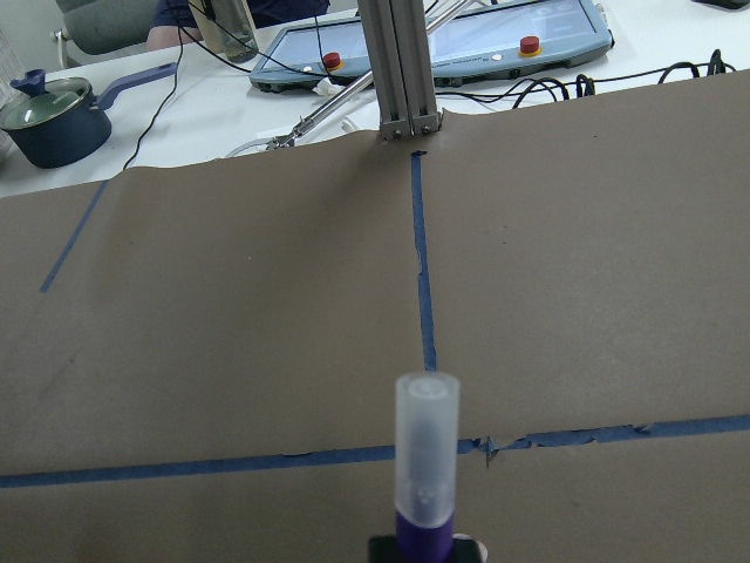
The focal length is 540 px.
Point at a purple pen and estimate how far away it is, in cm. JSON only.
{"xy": [425, 395], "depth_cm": 14.6}
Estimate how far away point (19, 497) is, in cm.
40.4
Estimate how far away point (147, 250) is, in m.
0.58
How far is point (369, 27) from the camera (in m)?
0.53
